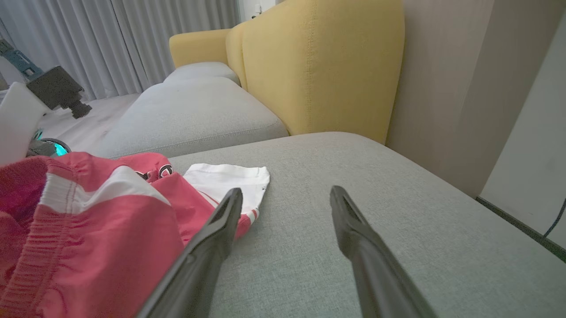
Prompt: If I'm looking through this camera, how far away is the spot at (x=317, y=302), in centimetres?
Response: 18.7 centimetres

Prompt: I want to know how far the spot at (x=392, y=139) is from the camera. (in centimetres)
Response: 73.0 centimetres

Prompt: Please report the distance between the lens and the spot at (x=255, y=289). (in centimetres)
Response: 19.6 centimetres

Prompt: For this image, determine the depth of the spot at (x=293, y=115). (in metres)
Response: 0.678 metres

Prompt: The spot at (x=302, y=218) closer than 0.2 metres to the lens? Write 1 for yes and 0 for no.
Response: 0

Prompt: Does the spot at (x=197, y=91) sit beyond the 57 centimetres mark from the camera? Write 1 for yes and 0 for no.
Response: 1

